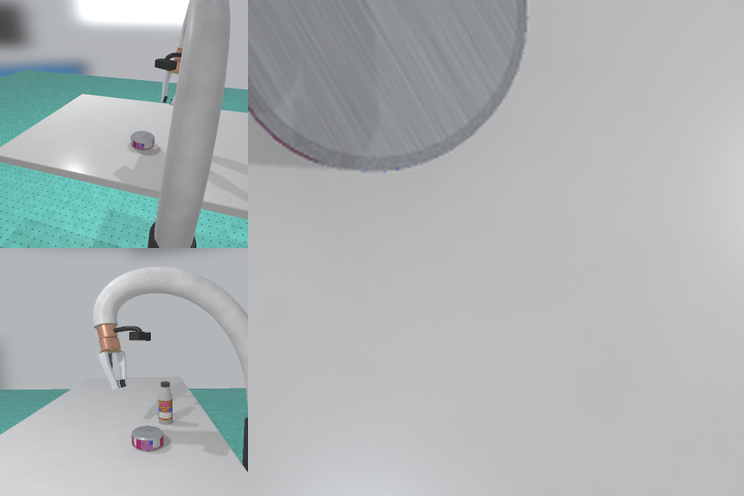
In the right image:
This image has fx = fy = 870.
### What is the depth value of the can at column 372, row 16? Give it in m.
Its depth is about 0.230 meters.

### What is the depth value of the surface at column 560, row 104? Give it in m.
Its depth is about 0.283 meters.

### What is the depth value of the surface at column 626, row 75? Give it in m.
Its depth is about 0.288 meters.

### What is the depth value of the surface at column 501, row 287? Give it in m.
Its depth is about 0.284 meters.

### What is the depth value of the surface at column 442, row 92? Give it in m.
Its depth is about 0.237 meters.

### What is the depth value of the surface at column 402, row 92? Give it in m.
Its depth is about 0.234 meters.

